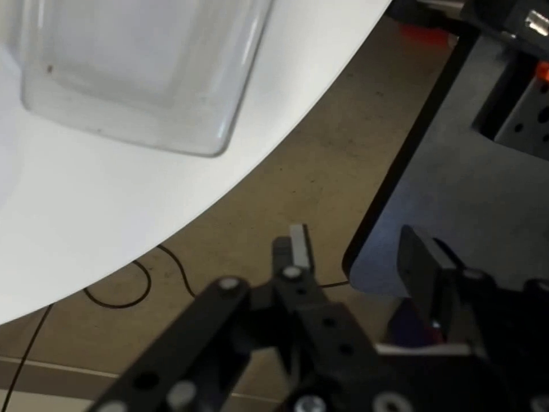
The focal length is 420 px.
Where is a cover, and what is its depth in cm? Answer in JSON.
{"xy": [123, 86], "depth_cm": 22.3}
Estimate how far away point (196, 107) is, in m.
0.238
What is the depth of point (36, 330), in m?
1.341
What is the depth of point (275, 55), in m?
0.234
